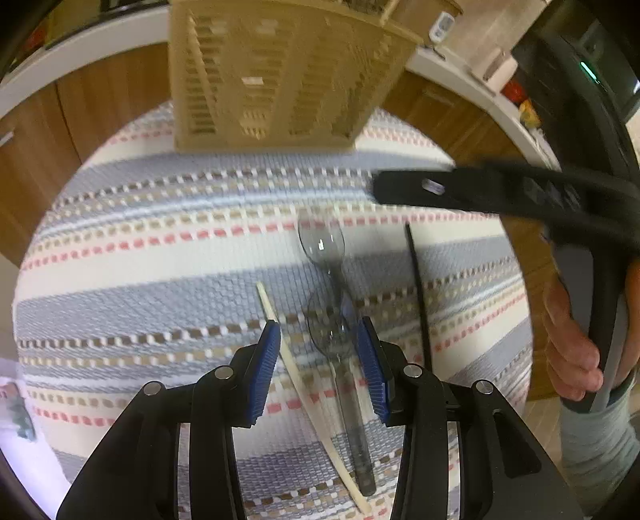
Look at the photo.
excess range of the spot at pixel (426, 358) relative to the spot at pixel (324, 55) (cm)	5.6
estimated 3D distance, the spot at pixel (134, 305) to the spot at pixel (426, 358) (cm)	22.5
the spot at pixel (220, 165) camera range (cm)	19.0
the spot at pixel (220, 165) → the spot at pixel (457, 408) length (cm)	22.8
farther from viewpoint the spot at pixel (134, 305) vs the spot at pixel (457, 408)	spot at pixel (134, 305)
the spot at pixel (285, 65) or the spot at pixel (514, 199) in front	spot at pixel (514, 199)
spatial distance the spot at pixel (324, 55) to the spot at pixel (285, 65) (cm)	2.8
